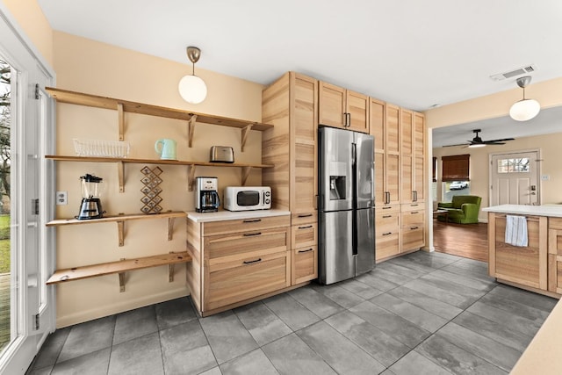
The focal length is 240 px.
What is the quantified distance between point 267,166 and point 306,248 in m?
1.05

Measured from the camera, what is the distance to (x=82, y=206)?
1.98 m

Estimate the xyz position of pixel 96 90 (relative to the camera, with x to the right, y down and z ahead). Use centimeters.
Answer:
(-169, -89, 218)

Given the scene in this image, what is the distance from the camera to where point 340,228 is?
287cm

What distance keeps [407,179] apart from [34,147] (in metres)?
4.40

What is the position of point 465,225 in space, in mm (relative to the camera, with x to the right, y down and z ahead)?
(5284, 1079, 6816)

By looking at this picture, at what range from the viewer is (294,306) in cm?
234

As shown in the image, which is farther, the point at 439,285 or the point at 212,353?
the point at 439,285

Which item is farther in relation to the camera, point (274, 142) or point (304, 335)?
point (274, 142)

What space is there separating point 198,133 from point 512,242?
12.2 feet

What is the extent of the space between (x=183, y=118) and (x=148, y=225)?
1162 mm

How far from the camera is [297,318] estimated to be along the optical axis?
2133 mm

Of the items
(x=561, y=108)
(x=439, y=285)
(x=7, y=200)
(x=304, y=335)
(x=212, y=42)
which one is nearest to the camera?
(x=7, y=200)

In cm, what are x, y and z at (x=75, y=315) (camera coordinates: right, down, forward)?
(-179, 112, 208)

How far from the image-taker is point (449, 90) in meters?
3.35

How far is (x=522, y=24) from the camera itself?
1.97 meters

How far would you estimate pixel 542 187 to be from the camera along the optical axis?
6359 millimetres

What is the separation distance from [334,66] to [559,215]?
274cm

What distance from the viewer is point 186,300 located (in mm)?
2477

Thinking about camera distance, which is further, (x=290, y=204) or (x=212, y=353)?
(x=290, y=204)

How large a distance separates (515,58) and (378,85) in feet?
4.43

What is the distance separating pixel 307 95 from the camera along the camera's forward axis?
2.74 m

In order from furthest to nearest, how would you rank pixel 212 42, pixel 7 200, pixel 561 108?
pixel 561 108 > pixel 212 42 > pixel 7 200
